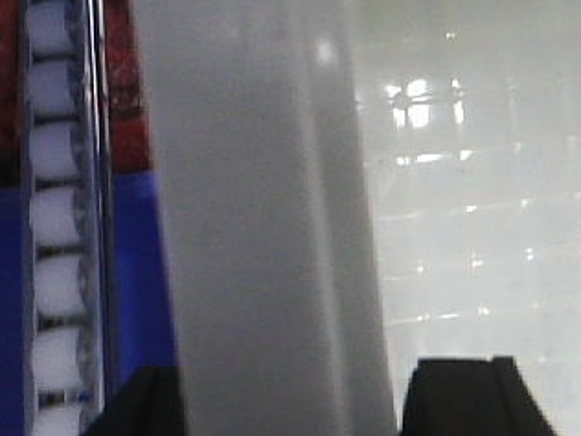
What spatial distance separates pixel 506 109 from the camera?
0.983 ft

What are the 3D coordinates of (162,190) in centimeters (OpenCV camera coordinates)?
(-1.0, -0.2, 7.3)

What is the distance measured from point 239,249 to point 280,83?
14mm

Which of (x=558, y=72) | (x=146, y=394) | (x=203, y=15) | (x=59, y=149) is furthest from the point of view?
(x=59, y=149)

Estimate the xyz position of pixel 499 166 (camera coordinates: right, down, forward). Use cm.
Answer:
(6.9, -1.7, 30.0)

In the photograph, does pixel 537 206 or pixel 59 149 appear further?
pixel 59 149

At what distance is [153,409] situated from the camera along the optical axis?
0.353 ft

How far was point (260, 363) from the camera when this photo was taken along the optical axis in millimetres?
75

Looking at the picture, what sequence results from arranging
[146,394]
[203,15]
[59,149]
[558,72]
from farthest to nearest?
[59,149], [558,72], [146,394], [203,15]

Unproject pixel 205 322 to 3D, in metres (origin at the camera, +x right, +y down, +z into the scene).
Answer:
(-0.007, 0.009, 0.074)

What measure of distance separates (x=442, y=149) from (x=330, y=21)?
0.232 metres

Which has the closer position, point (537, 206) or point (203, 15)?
point (203, 15)

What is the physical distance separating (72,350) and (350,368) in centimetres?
36.0

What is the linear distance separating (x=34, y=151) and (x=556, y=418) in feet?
0.924

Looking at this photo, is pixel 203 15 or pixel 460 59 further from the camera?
pixel 460 59

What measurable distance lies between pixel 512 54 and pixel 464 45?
16 millimetres

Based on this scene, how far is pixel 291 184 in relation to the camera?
73 mm

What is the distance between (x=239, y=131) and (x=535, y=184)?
0.242 metres

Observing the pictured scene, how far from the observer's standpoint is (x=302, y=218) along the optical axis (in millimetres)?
73

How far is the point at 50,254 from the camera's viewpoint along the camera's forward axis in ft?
1.468

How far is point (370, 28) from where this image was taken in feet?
0.998

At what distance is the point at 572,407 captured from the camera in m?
0.304

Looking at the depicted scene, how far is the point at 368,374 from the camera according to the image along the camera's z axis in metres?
0.085
